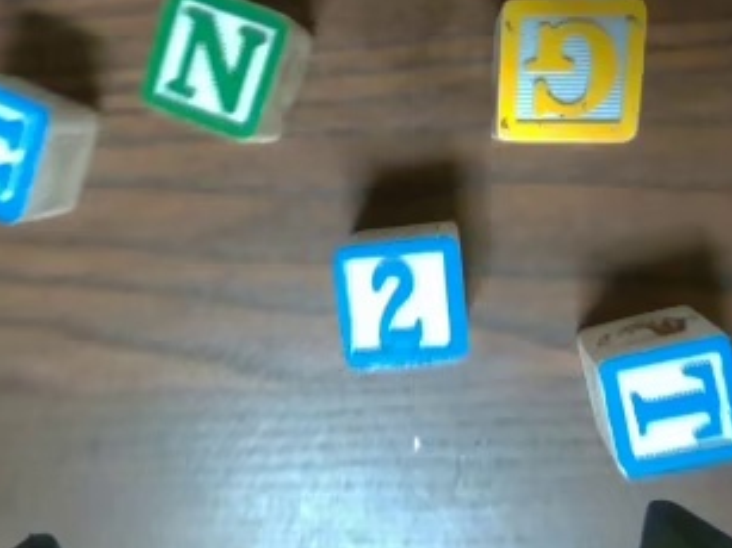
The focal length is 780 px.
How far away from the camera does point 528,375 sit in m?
0.214

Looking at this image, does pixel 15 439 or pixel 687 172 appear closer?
pixel 687 172

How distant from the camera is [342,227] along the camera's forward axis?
8.34 inches

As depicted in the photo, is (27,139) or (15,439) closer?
(27,139)

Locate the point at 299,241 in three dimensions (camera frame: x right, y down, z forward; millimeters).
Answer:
(-19, -9, 214)

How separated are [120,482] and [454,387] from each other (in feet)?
0.348

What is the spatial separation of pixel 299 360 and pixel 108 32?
0.104 m

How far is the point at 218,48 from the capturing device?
0.580ft

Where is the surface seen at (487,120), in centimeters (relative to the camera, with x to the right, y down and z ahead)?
(3.1, -3.9, 20.4)

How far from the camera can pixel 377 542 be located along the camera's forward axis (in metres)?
0.226

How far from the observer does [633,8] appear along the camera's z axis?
0.167 metres

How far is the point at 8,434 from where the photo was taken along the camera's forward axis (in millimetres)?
233

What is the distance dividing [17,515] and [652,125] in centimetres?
21.9

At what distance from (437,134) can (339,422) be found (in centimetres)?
8.5

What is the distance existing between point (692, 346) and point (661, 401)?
0.57 inches

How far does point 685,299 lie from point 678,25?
6.9cm

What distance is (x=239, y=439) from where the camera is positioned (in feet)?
0.739

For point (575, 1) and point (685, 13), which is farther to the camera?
point (685, 13)

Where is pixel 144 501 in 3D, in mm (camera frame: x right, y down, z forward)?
(-68, 70, 232)

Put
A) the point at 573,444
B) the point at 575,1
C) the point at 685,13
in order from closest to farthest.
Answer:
the point at 575,1 → the point at 685,13 → the point at 573,444

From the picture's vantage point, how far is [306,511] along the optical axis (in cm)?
22.7

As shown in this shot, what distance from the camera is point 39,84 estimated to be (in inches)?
8.43

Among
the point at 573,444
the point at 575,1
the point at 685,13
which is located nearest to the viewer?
the point at 575,1
